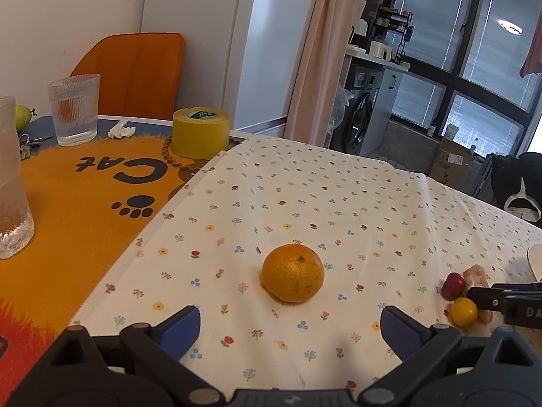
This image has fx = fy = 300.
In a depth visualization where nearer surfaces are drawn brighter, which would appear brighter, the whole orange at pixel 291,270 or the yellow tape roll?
The whole orange
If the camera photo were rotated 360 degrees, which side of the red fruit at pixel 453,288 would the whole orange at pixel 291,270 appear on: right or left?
Left
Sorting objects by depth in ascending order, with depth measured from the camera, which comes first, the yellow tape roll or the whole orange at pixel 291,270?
The whole orange
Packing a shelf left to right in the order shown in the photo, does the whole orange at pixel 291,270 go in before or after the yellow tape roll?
After
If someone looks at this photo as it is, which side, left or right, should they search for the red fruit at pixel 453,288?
Right
